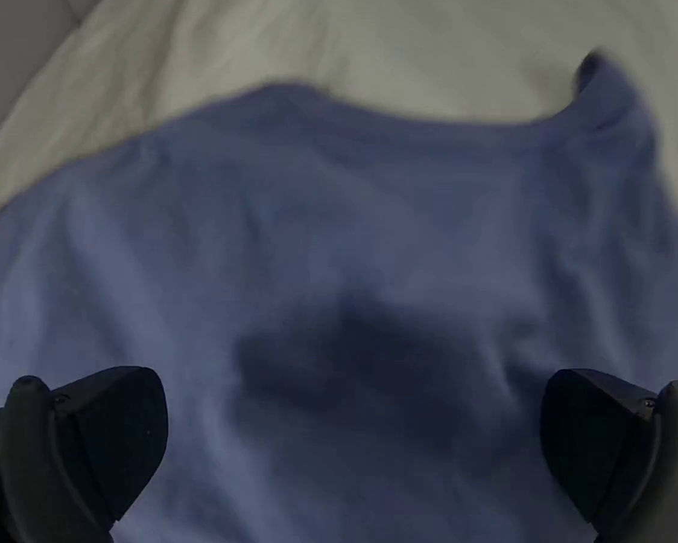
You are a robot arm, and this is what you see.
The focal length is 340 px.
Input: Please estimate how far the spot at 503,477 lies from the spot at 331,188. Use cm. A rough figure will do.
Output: About 14 centimeters.
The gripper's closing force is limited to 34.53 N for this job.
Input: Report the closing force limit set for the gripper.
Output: The closing force limit is 34.53 N.
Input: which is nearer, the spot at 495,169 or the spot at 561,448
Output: The spot at 561,448.
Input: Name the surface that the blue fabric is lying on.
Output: a pale beige cloth
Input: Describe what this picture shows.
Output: A blue piece of fabric, likely a shirt, lies spread over a pale beige cloth, with two dark gripper fingers at the lower left and right edges.
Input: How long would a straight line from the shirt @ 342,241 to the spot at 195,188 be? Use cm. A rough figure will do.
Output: About 8 centimeters.
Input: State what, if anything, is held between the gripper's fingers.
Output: The gripper's fingers are wide apart and do not appear to be holding anything.
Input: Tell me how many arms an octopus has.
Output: An octopus has eight arms.
